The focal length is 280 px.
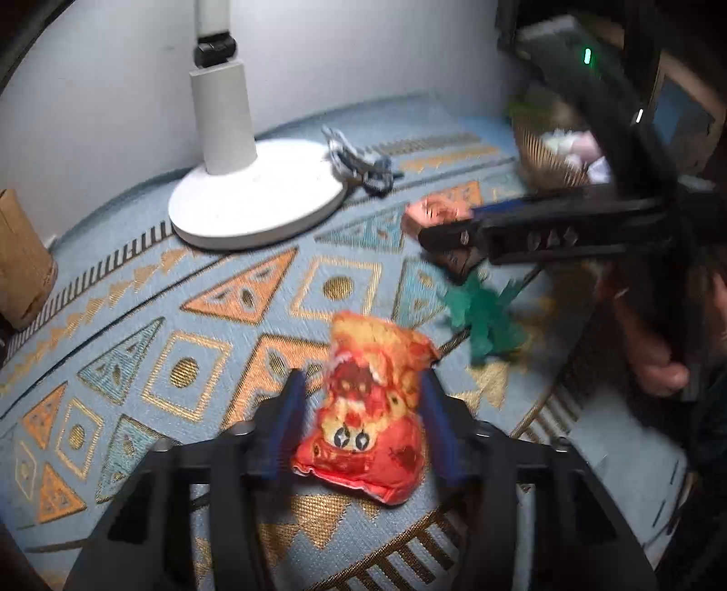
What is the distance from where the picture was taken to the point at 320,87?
26.2 centimetres

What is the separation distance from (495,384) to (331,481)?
97mm

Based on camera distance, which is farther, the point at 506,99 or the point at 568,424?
the point at 506,99

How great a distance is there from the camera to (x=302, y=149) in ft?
0.780

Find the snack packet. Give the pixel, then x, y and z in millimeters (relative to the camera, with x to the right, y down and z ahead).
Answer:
(368,409), at (3, 39, 97)

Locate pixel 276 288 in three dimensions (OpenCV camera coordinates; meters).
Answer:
(-0.051, -0.009, 0.162)

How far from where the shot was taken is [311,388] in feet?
0.421

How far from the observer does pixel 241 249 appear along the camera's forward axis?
0.180m

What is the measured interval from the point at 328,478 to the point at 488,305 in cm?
12.0

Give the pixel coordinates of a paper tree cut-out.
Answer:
(482, 318)

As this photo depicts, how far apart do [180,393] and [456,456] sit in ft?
0.435

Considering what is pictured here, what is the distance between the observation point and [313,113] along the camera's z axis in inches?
11.26

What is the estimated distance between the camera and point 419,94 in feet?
1.106

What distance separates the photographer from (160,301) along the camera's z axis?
0.496ft

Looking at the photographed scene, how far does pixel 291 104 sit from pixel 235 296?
0.253 m

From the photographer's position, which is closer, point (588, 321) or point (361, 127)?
point (588, 321)

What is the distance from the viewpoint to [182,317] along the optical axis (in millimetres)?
146

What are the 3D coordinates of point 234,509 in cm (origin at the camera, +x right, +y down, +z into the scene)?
(-2.9, 4.7, 4.6)

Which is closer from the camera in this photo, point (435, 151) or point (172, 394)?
point (172, 394)
